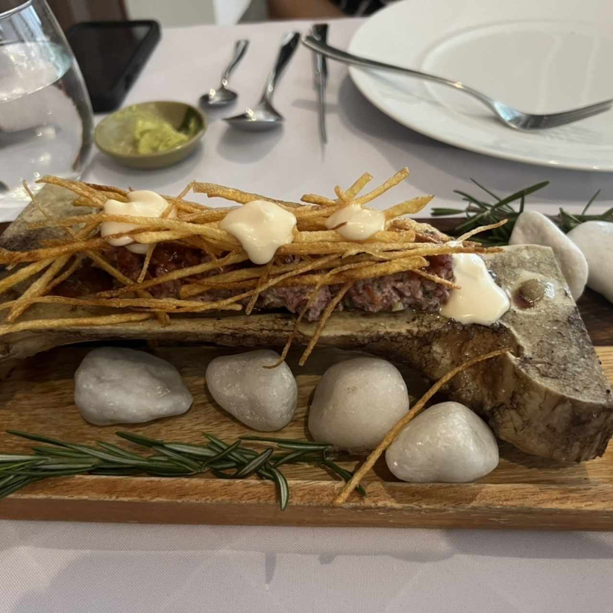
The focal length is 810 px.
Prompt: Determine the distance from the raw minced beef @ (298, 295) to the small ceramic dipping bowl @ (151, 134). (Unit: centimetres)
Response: Roughly 18.6 centimetres

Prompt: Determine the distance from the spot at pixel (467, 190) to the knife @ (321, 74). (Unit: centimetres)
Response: Roughly 14.1 centimetres

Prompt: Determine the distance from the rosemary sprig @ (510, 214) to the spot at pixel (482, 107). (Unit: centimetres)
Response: Roughly 10.5 centimetres

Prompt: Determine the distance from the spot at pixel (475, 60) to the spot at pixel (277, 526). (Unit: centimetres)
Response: Roughly 34.0 centimetres

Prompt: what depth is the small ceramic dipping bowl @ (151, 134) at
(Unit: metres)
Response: Roughly 0.482 metres

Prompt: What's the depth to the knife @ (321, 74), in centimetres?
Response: Roughly 53.7 centimetres

